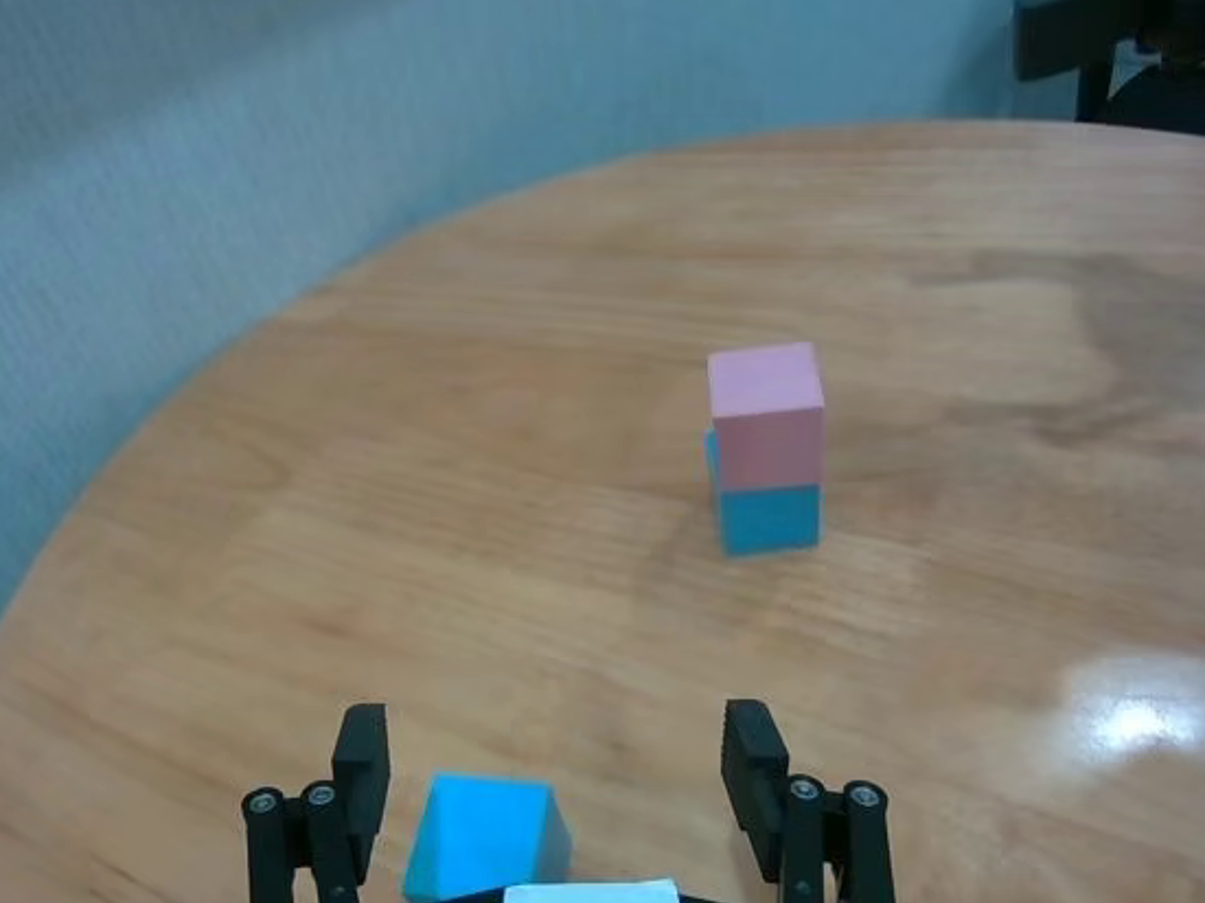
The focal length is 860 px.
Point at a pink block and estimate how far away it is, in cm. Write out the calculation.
Pixel: (765, 389)
Opposite edges: (760, 347), (776, 486)
Span in pixels = sqrt((776 - 760)**2 + (486 - 347)**2) = 140 px
Physical span ~ 4.1 cm
Distance from the camera = focal length * physical span / span in pixels = 860 * 4.1 / 140 = 25.2 cm
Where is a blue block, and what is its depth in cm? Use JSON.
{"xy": [489, 831], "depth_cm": 19.8}
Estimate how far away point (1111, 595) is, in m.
0.238
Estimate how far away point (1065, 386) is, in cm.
29.9
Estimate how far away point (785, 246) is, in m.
0.404
